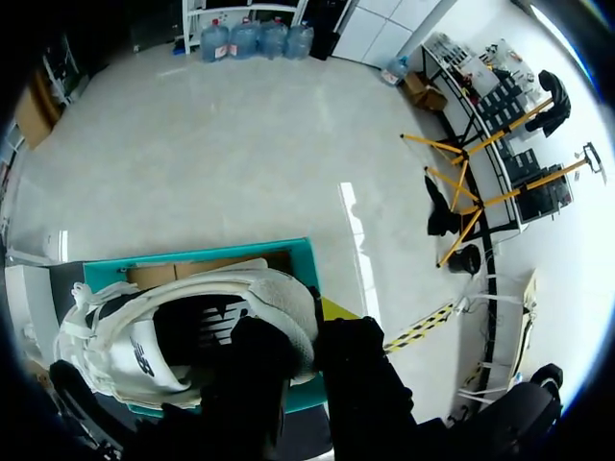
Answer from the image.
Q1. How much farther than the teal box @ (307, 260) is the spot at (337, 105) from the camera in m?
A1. 1.30

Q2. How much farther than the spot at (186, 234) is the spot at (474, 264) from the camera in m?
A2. 0.28

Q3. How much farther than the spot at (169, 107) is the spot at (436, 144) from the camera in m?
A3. 0.40

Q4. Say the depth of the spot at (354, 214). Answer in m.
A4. 1.40

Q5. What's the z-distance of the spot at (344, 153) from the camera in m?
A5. 1.50

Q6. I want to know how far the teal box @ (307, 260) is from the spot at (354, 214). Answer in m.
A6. 1.14

